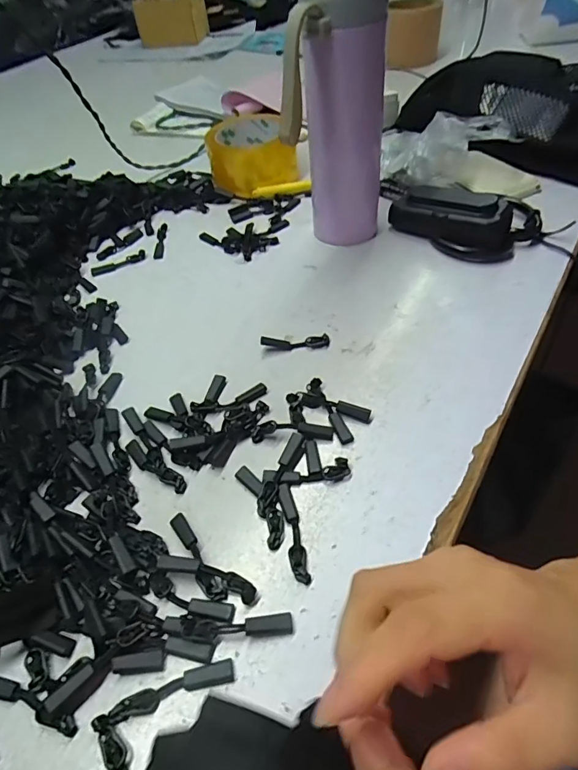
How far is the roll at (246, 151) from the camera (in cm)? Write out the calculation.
Edges: (207, 154), (297, 155)
Physical span ≈ 10.6 cm
Span in pixels = √((297 − 207)² + (155 − 154)²) = 90 px
Focal length ≈ 450 px
Distance from the camera = focal length × physical span ÷ span in pixels = 450 × 10.6 ÷ 90 = 53.0 cm
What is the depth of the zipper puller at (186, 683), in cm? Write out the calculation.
Edges: (107, 716), (233, 667)
Physical span ≈ 6.5 cm
Span in pixels = √((233 − 107)² + (716 − 667)²) = 135 px
Distance from the camera = focal length × physical span ÷ span in pixels = 450 × 6.5 ÷ 135 = 21.7 cm
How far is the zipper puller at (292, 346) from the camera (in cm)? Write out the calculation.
Edges: (260, 344), (330, 341)
Physical span ≈ 5.5 cm
Span in pixels = √((330 − 260)² + (344 − 341)²) = 70 px
Distance from the camera = focal length × physical span ÷ span in pixels = 450 × 5.5 ÷ 70 = 35.4 cm
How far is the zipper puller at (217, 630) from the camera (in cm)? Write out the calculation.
Edges: (184, 630), (293, 624)
Physical span ≈ 5.6 cm
Span in pixels = √((293 − 184)² + (630 − 624)²) = 109 px
Distance from the camera = focal length × physical span ÷ span in pixels = 450 × 5.6 ÷ 109 = 23.1 cm
